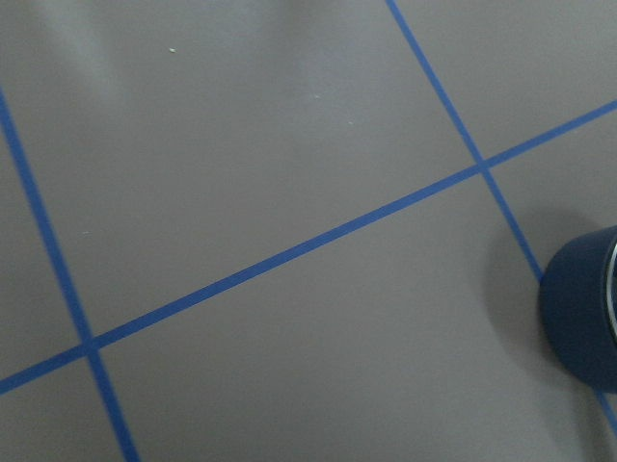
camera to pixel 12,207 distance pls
Approx. 14.4 inches
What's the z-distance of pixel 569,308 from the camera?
Approx. 16.0 inches
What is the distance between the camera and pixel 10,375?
Approx. 13.4 inches
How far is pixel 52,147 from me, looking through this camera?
Approx. 15.1 inches
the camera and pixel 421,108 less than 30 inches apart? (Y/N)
Y
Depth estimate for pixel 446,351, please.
Approx. 16.5 inches
